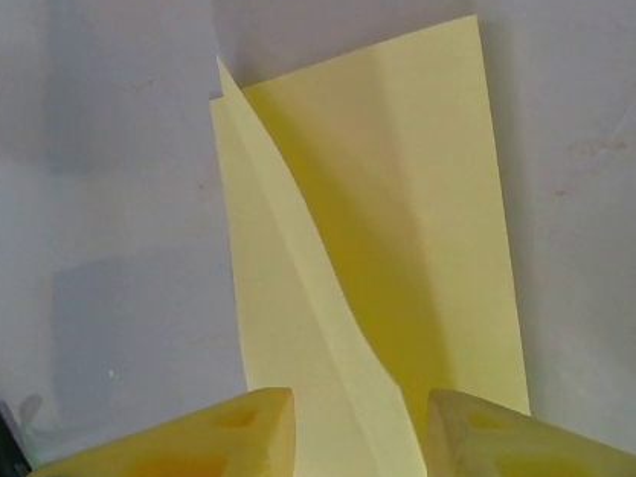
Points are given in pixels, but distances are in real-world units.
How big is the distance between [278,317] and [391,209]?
0.06 metres

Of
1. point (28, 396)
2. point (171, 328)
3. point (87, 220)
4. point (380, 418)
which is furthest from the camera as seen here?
point (28, 396)

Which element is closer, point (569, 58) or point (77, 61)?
point (569, 58)

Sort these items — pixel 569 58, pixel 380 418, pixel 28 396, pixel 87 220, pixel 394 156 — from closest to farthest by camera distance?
1. pixel 569 58
2. pixel 394 156
3. pixel 380 418
4. pixel 87 220
5. pixel 28 396

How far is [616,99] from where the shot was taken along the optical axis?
90 millimetres

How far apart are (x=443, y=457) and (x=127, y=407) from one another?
8.79 inches

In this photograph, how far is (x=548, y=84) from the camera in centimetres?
9.8

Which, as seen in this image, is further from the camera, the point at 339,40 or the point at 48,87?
the point at 48,87

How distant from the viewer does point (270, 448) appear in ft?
0.25

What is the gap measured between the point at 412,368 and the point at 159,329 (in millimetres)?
127

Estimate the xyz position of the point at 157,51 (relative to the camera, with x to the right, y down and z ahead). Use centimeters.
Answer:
(-5.1, -6.1, 19.3)

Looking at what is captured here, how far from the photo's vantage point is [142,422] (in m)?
0.26

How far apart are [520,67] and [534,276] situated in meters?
0.04

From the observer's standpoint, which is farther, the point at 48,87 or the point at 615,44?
the point at 48,87

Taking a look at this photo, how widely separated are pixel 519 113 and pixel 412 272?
0.139 ft

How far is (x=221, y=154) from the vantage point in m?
0.18

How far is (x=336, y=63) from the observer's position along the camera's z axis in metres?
0.13

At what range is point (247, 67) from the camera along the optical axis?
15.9cm

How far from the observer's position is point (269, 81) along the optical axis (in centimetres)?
15.3

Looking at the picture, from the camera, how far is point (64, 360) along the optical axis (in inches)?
12.93

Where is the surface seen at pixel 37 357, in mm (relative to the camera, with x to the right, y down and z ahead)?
(-166, 70, 369)

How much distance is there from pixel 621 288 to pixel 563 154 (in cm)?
2.4

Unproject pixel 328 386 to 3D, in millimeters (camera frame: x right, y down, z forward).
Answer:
(3, 39, 160)
